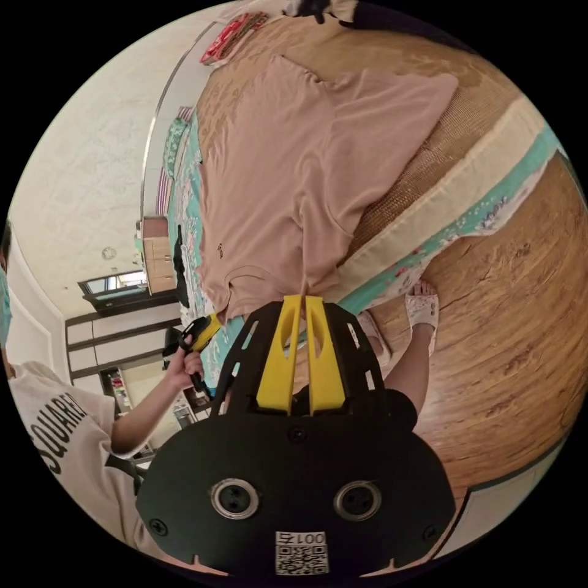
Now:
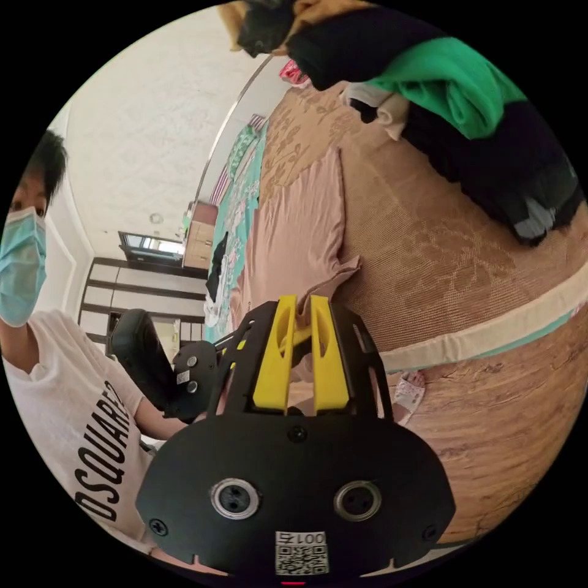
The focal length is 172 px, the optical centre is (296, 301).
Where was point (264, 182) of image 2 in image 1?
[205, 145]
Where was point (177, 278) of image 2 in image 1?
[150, 310]
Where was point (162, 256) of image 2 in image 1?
[128, 293]
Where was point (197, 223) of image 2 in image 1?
[149, 240]
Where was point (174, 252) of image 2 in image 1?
[138, 283]
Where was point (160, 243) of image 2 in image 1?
[121, 279]
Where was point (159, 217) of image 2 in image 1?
[111, 251]
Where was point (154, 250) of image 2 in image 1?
[118, 288]
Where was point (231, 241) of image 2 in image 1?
[185, 228]
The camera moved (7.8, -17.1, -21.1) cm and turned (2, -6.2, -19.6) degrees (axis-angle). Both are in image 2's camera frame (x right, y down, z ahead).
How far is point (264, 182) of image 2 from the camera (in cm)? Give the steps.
In image 1: (205, 145)
Lens distortion: too large to triangulate
Depth ~ 82.8 cm
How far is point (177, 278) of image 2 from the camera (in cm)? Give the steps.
In image 1: (150, 310)
Lens distortion: too large to triangulate
Depth ~ 355.1 cm
